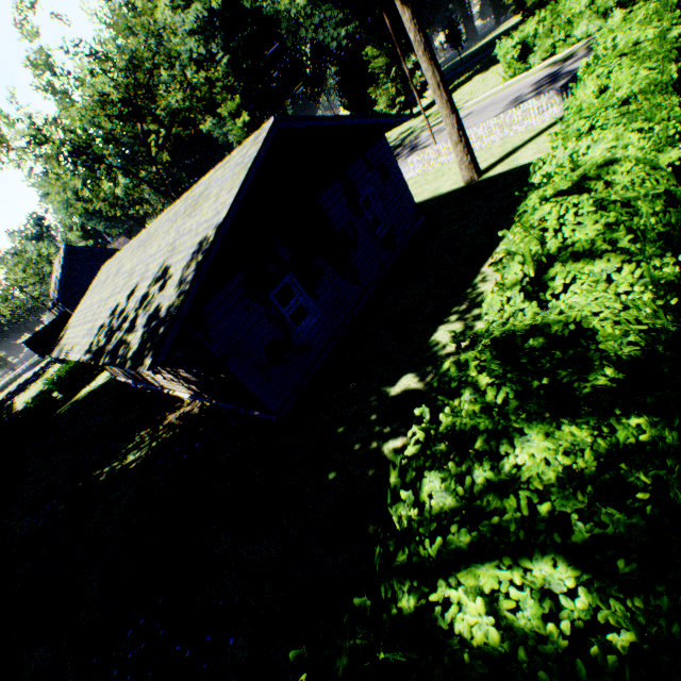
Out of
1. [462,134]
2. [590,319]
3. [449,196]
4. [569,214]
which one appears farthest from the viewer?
[449,196]

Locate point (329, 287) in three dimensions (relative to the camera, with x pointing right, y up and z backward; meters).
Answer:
(-0.34, 1.62, -10.49)

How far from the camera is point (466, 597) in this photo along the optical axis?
244cm

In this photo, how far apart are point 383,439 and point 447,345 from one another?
2.70 meters

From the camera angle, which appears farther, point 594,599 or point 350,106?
point 350,106

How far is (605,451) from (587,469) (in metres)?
0.27

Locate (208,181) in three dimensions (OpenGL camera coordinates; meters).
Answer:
(-4.22, 5.07, -10.84)

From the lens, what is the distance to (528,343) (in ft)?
13.8

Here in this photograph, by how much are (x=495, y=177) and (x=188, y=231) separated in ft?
45.8

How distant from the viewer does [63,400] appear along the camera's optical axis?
32.1 metres

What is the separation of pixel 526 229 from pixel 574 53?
29870mm

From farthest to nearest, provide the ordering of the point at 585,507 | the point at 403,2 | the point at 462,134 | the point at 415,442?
the point at 462,134 → the point at 403,2 → the point at 415,442 → the point at 585,507

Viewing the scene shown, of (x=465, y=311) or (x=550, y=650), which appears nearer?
(x=550, y=650)

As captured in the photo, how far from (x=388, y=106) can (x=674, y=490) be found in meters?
51.3

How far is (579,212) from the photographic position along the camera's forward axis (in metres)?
5.13

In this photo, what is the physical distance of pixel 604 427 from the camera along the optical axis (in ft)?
9.62

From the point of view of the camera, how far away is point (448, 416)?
3623 mm

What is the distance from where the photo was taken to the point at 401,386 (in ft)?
25.3

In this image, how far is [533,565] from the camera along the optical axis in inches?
96.3

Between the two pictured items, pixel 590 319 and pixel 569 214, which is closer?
pixel 590 319

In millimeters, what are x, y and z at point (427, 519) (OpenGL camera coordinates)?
(712, -1473, -2797)

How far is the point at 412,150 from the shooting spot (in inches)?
1187

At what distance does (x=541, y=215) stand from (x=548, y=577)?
5169mm
